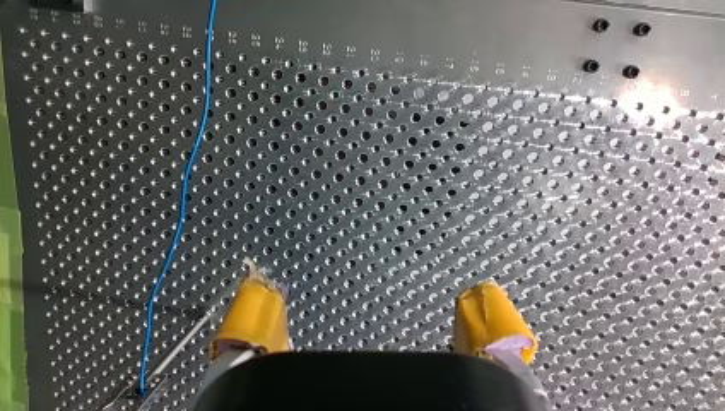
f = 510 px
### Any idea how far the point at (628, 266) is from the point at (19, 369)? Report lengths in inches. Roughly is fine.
25

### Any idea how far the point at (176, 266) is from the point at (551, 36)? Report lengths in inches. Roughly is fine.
15

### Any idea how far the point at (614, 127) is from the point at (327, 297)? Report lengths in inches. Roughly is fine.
11

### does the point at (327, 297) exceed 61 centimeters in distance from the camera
no

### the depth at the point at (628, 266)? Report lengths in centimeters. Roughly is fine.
44

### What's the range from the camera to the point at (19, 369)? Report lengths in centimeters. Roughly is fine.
56

